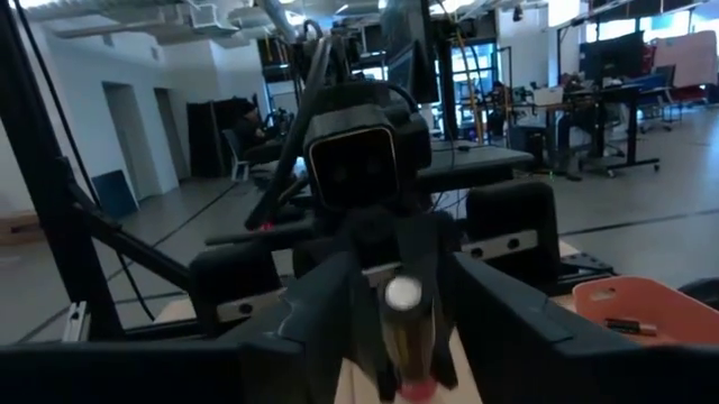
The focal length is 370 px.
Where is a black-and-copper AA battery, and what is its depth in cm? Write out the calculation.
Pixel: (406, 302)
Edge pixels: (383, 340), (433, 336)
Apparent span = sqrt((433 - 383)**2 + (340 - 336)**2) = 50 px
Actual span ~ 1.3 cm
Depth = focal length * actual span / apparent span = 370 * 1.3 / 50 = 9.6 cm
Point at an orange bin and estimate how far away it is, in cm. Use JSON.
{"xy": [622, 297], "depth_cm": 44.7}
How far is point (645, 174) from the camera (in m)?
3.959
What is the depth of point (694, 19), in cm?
451.3
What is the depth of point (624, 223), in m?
2.794
